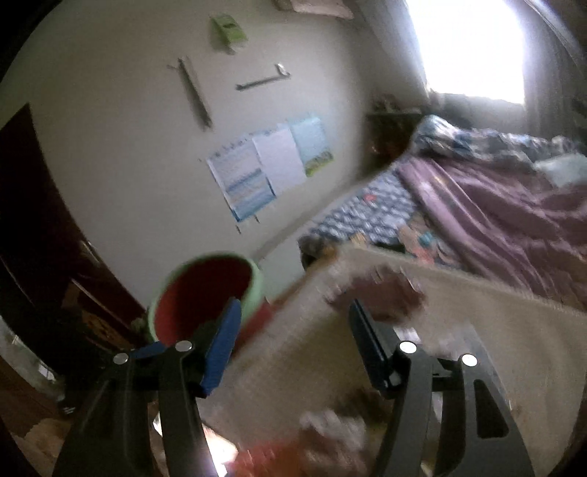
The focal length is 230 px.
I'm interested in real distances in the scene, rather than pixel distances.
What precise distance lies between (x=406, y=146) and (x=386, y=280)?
106.38 inches

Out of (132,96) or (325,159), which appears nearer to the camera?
(132,96)

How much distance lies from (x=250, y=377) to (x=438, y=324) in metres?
0.28

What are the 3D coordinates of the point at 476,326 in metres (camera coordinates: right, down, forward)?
(0.248, 0.108, 0.219)

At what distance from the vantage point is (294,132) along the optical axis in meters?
1.76

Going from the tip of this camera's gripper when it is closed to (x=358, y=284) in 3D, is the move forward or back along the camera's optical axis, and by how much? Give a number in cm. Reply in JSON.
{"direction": "forward", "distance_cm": 16.1}

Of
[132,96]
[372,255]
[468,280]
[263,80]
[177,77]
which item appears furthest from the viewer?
[263,80]

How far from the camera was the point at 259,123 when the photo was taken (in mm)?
1545

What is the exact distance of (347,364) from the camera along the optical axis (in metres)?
0.26

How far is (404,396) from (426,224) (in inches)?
40.79

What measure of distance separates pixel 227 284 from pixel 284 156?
1553 millimetres

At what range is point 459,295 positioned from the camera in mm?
265

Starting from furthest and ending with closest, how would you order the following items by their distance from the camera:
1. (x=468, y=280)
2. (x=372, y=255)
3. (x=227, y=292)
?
1. (x=227, y=292)
2. (x=372, y=255)
3. (x=468, y=280)

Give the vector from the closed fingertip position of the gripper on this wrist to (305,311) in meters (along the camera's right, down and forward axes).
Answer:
(0.016, 0.066, 0.220)

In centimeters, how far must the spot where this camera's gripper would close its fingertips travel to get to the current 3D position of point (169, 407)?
9.3

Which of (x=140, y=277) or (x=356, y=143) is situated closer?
(x=140, y=277)

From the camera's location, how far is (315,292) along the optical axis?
1.230 ft

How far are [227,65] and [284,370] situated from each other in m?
1.83

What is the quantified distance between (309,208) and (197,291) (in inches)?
68.73

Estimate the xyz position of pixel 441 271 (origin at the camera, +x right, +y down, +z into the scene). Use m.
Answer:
(0.240, 0.039, 0.311)

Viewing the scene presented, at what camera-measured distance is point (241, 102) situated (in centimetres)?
139.0

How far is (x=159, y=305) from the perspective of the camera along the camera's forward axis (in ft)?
1.28

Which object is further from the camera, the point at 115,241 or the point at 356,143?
the point at 356,143

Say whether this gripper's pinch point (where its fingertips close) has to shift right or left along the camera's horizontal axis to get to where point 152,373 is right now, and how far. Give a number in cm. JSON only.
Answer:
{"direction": "left", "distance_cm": 5.2}

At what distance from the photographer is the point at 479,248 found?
24.86 inches

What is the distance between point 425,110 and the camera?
1.80m

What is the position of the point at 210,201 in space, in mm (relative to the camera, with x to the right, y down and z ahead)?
(-601, -324, 1499)
